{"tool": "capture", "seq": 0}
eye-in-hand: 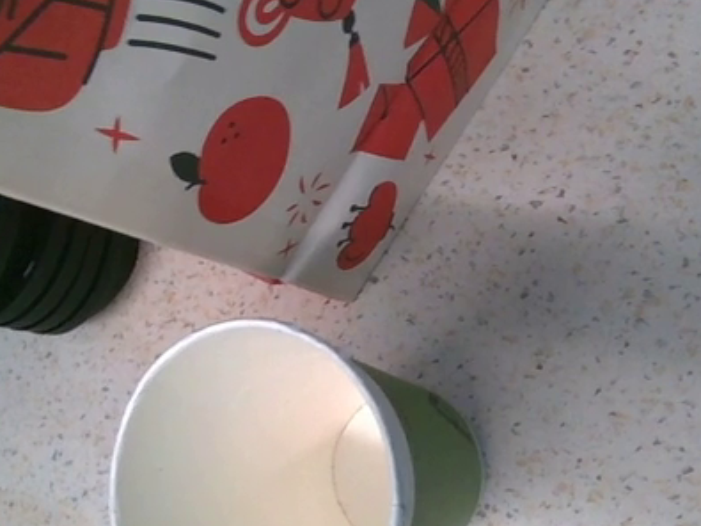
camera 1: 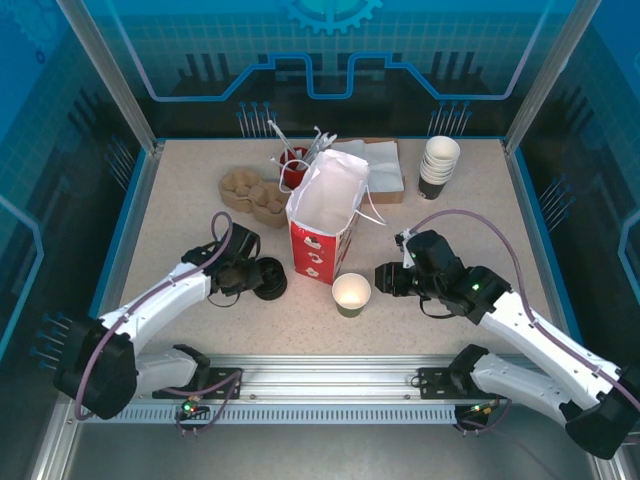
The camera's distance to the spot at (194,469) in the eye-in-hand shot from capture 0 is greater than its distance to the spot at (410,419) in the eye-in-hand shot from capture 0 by 2.9 cm.
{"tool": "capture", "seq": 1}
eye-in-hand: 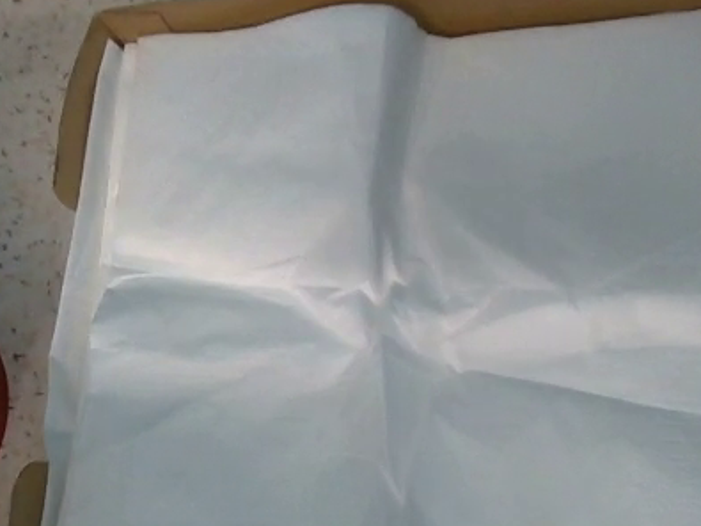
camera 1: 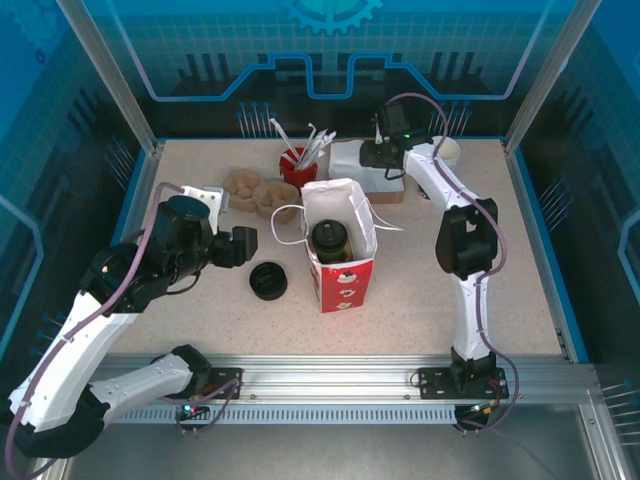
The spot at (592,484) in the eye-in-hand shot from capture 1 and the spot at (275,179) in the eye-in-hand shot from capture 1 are 12.5 cm apart.
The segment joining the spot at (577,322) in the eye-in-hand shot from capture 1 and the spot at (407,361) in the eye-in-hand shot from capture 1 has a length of 4.8 cm.
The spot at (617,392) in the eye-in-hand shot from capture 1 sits 18.4 cm from the camera.
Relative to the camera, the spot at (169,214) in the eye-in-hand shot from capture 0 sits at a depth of 18.5 cm.
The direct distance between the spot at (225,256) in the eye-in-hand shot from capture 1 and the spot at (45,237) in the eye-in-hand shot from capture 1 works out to 10.7 cm.
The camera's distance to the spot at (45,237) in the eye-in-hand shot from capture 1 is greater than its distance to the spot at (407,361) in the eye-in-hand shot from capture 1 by 8.6 cm.
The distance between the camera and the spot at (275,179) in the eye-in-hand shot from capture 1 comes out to 21.3 cm.
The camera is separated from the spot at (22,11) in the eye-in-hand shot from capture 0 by 13.1 cm.
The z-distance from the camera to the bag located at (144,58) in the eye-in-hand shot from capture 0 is 15.5 cm.
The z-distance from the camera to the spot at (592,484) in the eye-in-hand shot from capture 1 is 17.7 cm.
